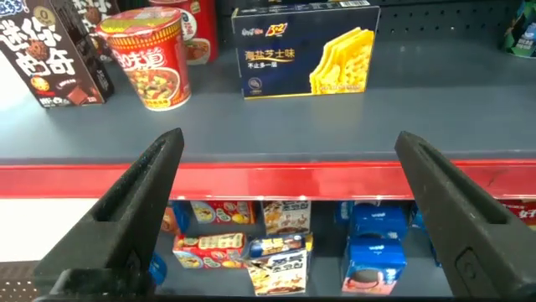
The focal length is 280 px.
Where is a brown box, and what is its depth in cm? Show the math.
Pixel: (54, 54)
Edge pixels: (15, 69), (88, 33)
Size in pixels = sqrt((88 - 15)**2 + (69 - 33)**2) = 81 px
Actual size ~ 9.0 cm
Depth = focal length * actual size / size in pixels = 280 * 9.0 / 81 = 31.1 cm
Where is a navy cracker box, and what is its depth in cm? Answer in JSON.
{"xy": [306, 50], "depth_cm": 30.2}
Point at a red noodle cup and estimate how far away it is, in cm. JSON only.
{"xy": [147, 54], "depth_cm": 27.8}
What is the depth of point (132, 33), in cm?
26.0
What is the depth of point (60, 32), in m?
0.29
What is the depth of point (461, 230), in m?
0.08
